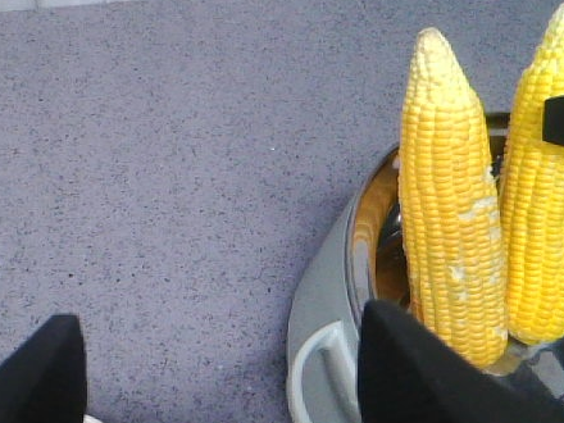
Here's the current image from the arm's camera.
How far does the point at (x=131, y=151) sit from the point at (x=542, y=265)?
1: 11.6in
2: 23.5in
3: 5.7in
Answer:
1: 11.6in
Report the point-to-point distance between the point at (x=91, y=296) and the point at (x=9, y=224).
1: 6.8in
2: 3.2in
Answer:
2: 3.2in
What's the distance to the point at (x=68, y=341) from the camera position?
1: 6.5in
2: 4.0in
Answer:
2: 4.0in
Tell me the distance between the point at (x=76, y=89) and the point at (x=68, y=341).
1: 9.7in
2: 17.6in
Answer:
2: 17.6in
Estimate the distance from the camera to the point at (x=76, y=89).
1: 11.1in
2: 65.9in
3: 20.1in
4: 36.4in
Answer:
3: 20.1in
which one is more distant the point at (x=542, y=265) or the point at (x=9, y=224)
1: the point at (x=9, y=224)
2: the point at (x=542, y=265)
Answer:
1: the point at (x=9, y=224)
